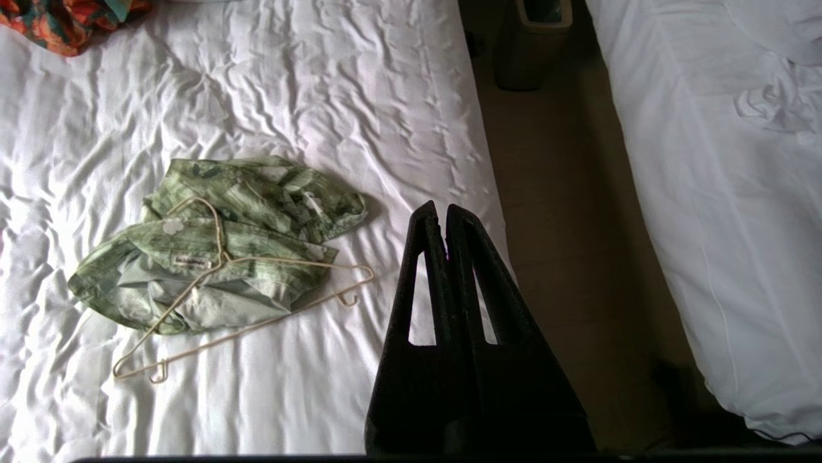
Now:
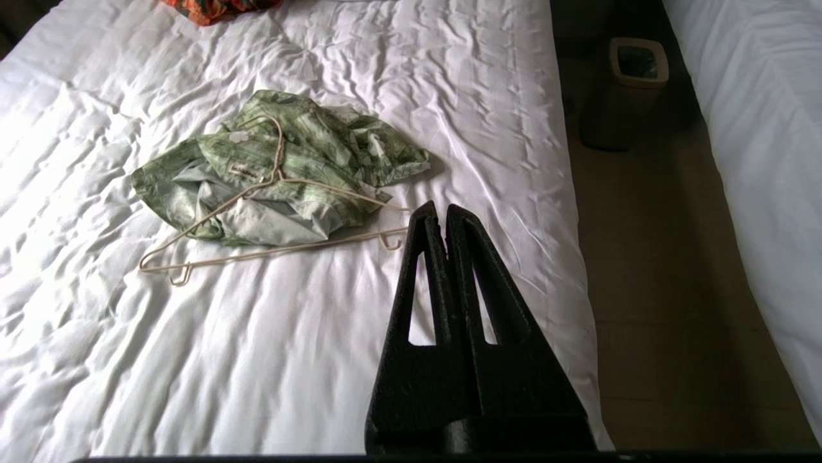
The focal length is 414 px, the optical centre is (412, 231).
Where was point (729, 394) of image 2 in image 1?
[633, 304]
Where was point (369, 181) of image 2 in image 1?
[313, 238]
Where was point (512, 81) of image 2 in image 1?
[428, 92]
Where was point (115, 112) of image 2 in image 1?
[9, 195]
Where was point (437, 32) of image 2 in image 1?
[343, 36]
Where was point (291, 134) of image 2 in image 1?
[226, 210]
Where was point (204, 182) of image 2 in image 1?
[152, 282]
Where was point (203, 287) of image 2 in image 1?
[185, 380]
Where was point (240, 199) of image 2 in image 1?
[194, 288]
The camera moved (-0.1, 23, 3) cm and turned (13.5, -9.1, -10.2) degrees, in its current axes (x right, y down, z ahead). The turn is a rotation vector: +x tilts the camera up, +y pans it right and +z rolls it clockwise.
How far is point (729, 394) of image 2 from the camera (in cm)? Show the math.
In image 1: (633, 304)
Lens distortion: small
Without the rotation = (633, 304) rotated by (-13.5, 9.1, 10.2) degrees = (722, 480)
Shift in y = 480 − 394 = 86 px
Pixels from centre = 480 − 231 = 249 px
Depth = (focal length × move down − pixels from centre × move ahead) / shift = (414 × 23 − 249 × 3) / 86 = (9522 − 747) / 86 = 8775 / 86 = 102.0 cm
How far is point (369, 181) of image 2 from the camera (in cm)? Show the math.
In image 1: (313, 238)
Lens distortion: small
Without the rotation = (313, 238) rotated by (-13.5, 9.1, 10.2) degrees = (370, 324)
Shift in y = 324 − 181 = 143 px
Pixels from centre = 324 − 231 = 93 px
Depth = (focal length × move down − pixels from centre × move ahead) / shift = (414 × 23 − 93 × 3) / 143 = (9522 − 279) / 143 = 9243 / 143 = 64.6 cm
